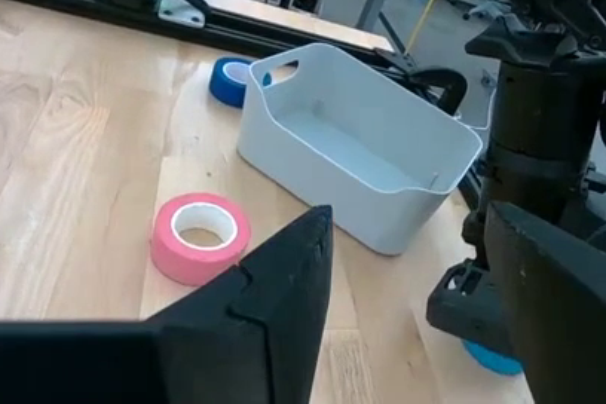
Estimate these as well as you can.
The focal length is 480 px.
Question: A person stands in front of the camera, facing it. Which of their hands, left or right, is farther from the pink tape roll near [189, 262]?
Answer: left

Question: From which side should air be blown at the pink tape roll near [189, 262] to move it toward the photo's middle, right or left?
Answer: left

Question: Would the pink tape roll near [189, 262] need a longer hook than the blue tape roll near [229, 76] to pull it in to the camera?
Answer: no

